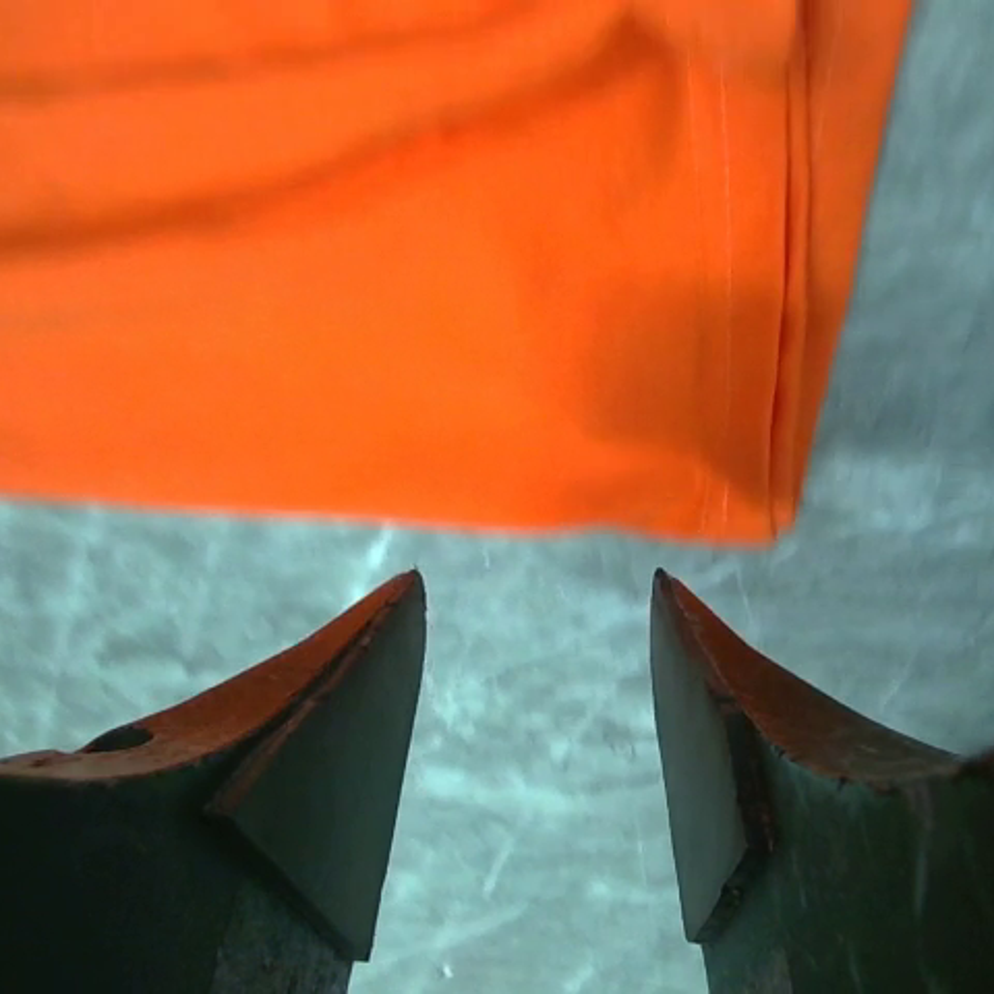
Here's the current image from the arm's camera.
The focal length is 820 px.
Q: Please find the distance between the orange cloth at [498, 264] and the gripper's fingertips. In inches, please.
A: Around 3in, I'd say.
